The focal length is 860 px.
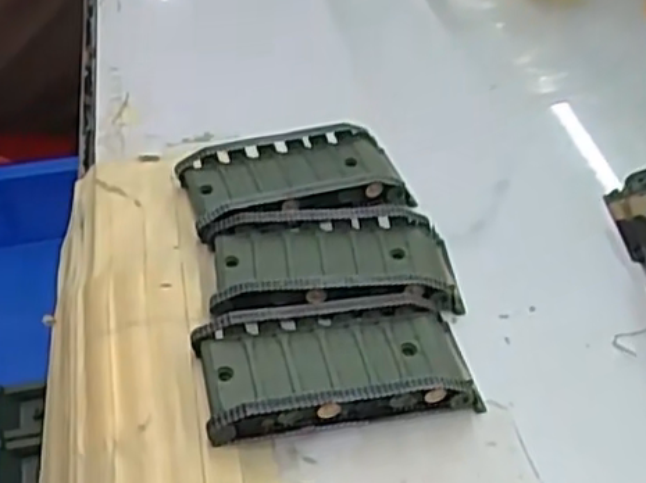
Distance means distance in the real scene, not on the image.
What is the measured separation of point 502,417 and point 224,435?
0.328ft

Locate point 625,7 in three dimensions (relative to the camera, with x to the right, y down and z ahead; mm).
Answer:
(188, -146, 535)

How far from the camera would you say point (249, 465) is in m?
0.280

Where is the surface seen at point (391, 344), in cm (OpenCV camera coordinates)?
(2.4, 3.7, 30.5)

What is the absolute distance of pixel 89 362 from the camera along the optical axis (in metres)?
0.307

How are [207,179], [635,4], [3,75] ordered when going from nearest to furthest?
[207,179] < [635,4] < [3,75]

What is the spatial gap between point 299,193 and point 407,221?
0.153 ft

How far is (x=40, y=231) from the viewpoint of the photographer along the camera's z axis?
0.672 meters

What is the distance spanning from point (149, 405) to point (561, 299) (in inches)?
6.63

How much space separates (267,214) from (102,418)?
10.7 cm

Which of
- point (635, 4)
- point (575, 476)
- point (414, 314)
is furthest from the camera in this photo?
point (635, 4)

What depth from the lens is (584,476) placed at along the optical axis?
0.287 metres

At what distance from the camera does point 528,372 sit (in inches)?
12.55

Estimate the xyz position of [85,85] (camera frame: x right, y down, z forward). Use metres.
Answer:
(-0.125, -0.082, 0.454)

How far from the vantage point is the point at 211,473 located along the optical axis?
0.274 meters

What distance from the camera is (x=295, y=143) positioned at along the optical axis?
1.261ft

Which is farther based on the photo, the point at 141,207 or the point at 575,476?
the point at 141,207

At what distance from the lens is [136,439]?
28.1cm

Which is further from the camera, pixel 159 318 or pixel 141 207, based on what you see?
pixel 141 207

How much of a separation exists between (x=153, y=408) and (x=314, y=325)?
0.063 m

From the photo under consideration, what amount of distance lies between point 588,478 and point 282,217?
0.499 ft

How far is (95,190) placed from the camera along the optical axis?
37.9 centimetres

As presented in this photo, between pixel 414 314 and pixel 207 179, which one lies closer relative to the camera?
pixel 414 314
